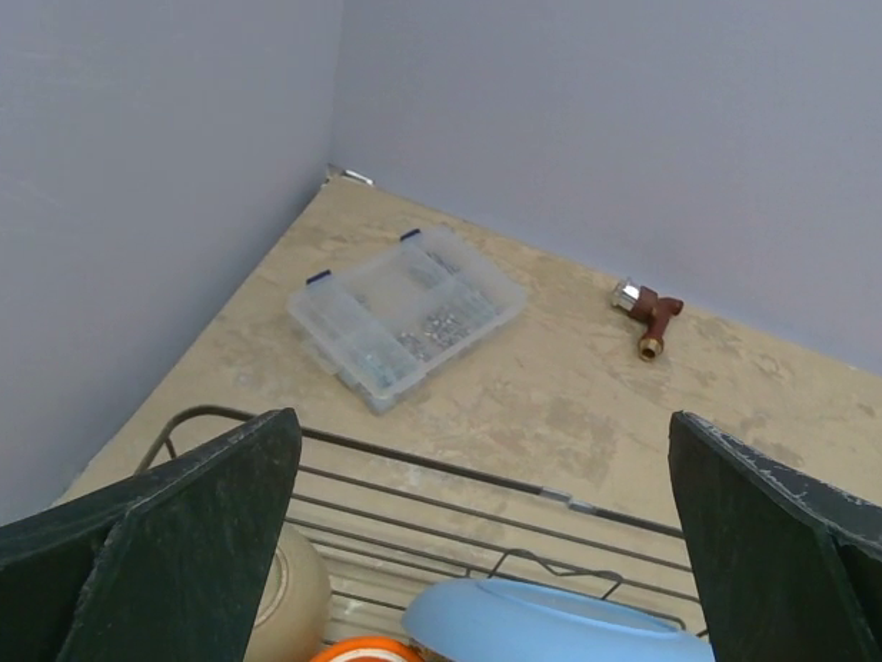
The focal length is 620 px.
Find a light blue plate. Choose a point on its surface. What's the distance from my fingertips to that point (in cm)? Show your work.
Where the fingertips would meet: pixel (481, 424), depth ~ 14.8 cm
Light blue plate: pixel (493, 619), depth ~ 29.3 cm
Ahead = object depth - fingertip depth = 29.3 - 14.8 = 14.5 cm
Right of the fingertips ~ -0.1 cm
Down from the fingertips ~ 11.8 cm
Distance = sqrt(ahead**2 + right**2 + down**2) = sqrt(14.5**2 + (-0.1)**2 + 11.8**2) = 18.7 cm
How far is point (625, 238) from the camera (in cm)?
74.6
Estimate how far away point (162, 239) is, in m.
0.485
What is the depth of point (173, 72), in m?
0.430
